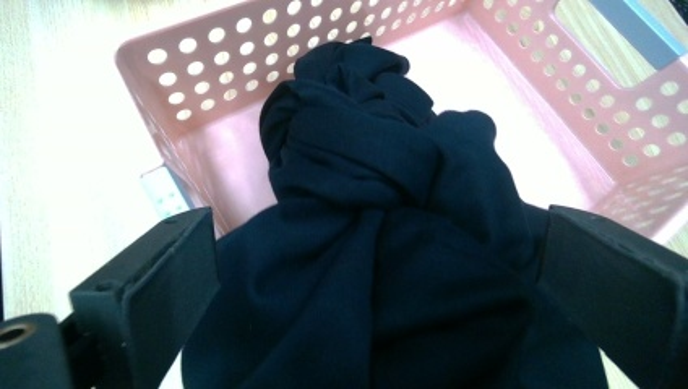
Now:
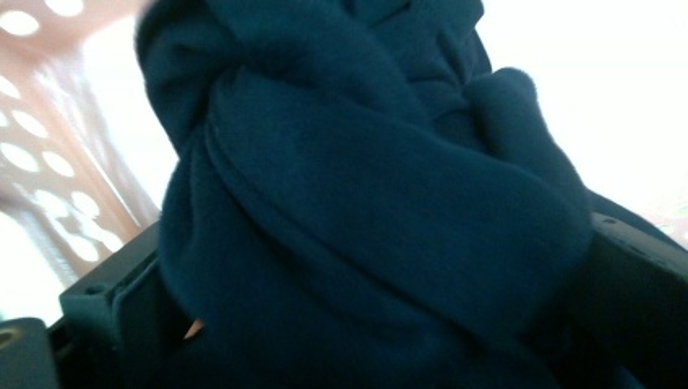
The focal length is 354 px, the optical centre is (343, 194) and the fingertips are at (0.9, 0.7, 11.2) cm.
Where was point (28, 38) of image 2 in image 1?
[183, 122]
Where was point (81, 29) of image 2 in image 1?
[208, 119]
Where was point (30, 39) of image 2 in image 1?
[183, 123]
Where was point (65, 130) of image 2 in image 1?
[192, 169]
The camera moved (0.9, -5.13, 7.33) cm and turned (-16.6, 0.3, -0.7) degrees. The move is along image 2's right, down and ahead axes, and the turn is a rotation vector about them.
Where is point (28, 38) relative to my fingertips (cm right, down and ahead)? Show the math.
Same point in image 1: (183, 122)
Lens distortion: small
With the camera's turn undone = (183, 122) rotated by (16.6, -0.3, 0.7) degrees = (164, 2)
Parallax in x = 164 - 28 = 136 px
Pixels from centre = 164 - 343 = -179 px
Depth = (focal length * move right - pixels from centre * move ahead) / parallax = (354 * 0.9 - (-179) * 7.33) / 136 = (318.6 - (-1312.07)) / 136 = 1630.67 / 136 = 12.0 cm
Right of the camera = (x - centre x) * depth / focal length = (28 - 343) * 12.0 / 354 = -10.7 cm
Down from the camera = (y - centre y) * depth / focal length = (38 - 194) * 12.0 / 354 = -5.3 cm
Offset = (right, down, depth) - fingertips = (-10.7, -5.3, 12.0) - (0.9, 0.7, 11.2) = (-11.6, -6.0, 0.8) cm
Between the fingers? no
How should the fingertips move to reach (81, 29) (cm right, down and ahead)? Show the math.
Same point in image 1: (208, 119)
Lens distortion: small
With the camera's turn undone = (208, 119) rotated by (16.6, -0.3, 0.7) degrees = (192, -1)
Parallax in x = 192 - 81 = 111 px
Pixels from centre = 192 - 343 = -151 px
Depth = (focal length * move right - pixels from centre * move ahead) / parallax = (354 * 0.9 - (-151) * 7.33) / 111 = (318.6 - (-1106.83)) / 111 = 1425.43 / 111 = 12.8 cm
Right of the camera = (x - centre x) * depth / focal length = (81 - 343) * 12.8 / 354 = -9.5 cm
Down from the camera = (y - centre y) * depth / focal length = (29 - 194) * 12.8 / 354 = -6.0 cm
Offset = (right, down, depth) - fingertips = (-9.5, -6.0, 12.8) - (0.9, 0.7, 11.2) = (-10.4, -6.7, 1.6) cm
Between the fingers? no
